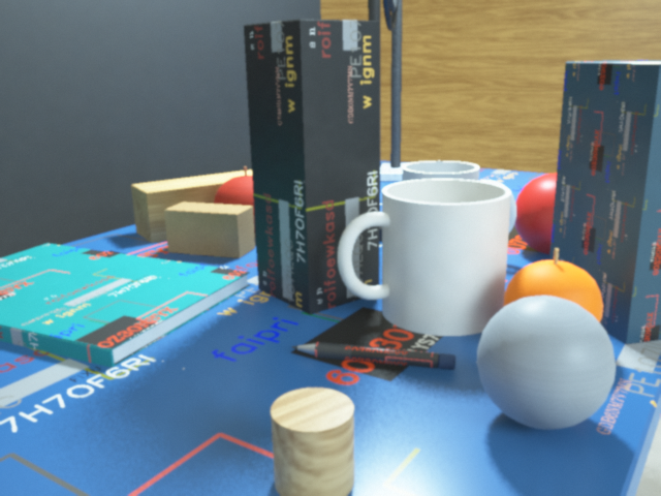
<question>Checking: how far is the cylinder at (313, 442) from my camera right now?
a) 88 centimetres
b) 49 centimetres
c) 15 centimetres
d) 27 centimetres</question>
<answer>d)</answer>
<question>Is the spot at (288, 462) nearer to the camera than the box at (612, 189), or the other way round?
a) the spot at (288, 462)
b) the box at (612, 189)</question>
<answer>a)</answer>
<question>The ball at (545, 362) or the spot at (213, 148): which one is farther away from the camera?
a) the spot at (213, 148)
b) the ball at (545, 362)</question>
<answer>a)</answer>
<question>How far back from the lens is the spot at (597, 376)?
a) 63 centimetres
b) 30 centimetres
c) 14 centimetres
d) 7 centimetres</question>
<answer>b)</answer>
<question>the depth at the spot at (345, 300)?
a) 341 centimetres
b) 95 centimetres
c) 50 centimetres
d) 180 centimetres</question>
<answer>c)</answer>
